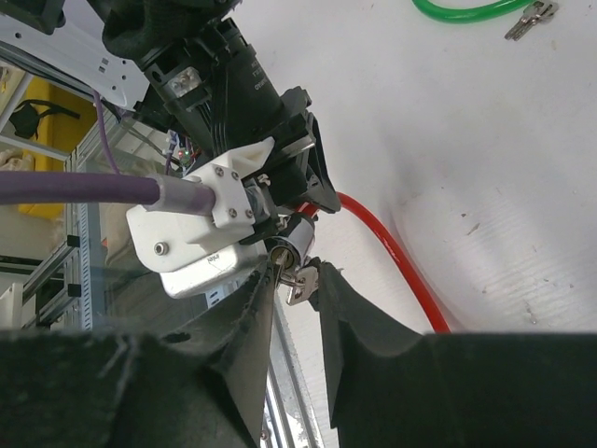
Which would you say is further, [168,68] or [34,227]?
[34,227]

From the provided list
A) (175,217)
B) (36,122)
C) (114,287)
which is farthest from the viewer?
(36,122)

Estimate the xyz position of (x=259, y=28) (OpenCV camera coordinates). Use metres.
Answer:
(-0.066, -0.327, 0.595)

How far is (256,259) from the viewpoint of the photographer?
14.5 centimetres

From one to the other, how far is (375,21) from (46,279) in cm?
94.0

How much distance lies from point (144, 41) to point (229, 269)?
0.346 feet

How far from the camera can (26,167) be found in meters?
2.351

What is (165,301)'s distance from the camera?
0.593 m

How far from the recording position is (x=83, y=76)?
43.2 centimetres

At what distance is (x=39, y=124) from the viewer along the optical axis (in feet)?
8.293

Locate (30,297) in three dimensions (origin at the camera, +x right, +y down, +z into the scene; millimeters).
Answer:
(-701, 184, 934)

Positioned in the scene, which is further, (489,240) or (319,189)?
(489,240)

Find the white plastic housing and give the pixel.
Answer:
(201, 248)

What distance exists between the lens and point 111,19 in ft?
0.523

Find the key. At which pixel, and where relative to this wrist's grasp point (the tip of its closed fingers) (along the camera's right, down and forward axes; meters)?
(298, 278), offset (0.001, 0.005, 0.010)

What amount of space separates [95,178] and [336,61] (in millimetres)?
459

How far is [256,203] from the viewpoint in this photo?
12.9cm

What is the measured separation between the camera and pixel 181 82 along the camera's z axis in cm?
17.9

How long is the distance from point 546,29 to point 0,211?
10.123ft
